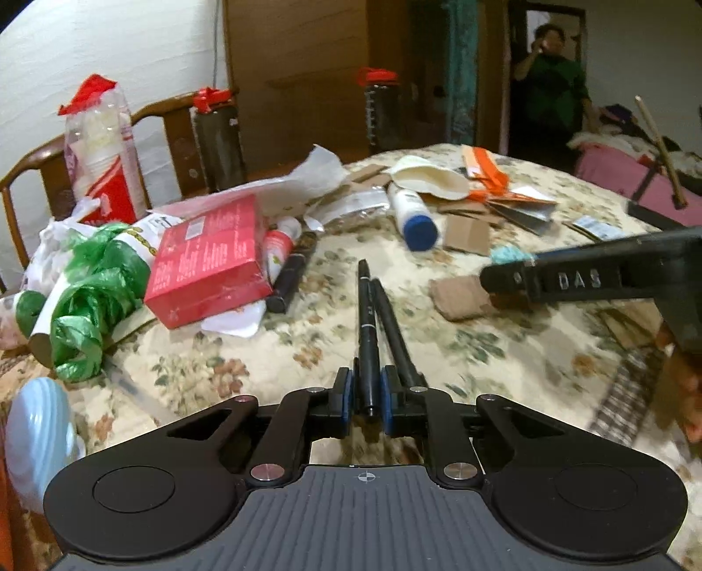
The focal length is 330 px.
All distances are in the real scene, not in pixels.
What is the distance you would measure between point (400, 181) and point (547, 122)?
2034 mm

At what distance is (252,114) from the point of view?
1169mm

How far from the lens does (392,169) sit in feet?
1.12

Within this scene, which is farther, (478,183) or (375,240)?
(478,183)

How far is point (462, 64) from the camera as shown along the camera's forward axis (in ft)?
3.25

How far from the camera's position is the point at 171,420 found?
0.15m

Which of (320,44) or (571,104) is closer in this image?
(320,44)

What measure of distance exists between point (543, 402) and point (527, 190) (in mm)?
355

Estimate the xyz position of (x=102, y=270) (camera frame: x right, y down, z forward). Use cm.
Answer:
(-22.2, -2.3, 21.1)

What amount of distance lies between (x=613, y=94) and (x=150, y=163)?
3584 mm

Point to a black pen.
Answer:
(367, 325)

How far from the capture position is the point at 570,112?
1580mm

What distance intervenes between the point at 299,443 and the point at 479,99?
1.45 meters

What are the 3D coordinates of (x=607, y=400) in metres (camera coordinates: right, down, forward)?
(0.142, 0.061, 0.148)

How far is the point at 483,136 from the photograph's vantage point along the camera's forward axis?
4.124ft

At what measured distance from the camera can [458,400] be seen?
163 millimetres

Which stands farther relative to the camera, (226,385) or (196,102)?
(196,102)

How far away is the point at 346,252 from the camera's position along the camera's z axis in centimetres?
29.1
